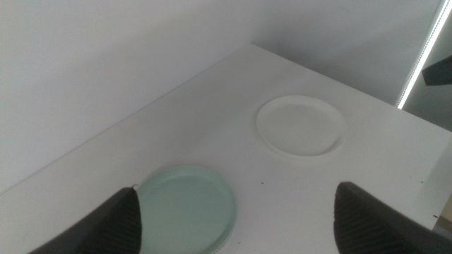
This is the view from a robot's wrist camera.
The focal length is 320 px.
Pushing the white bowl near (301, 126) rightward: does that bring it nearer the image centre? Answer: No
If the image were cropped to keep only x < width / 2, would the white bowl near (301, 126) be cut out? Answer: Yes
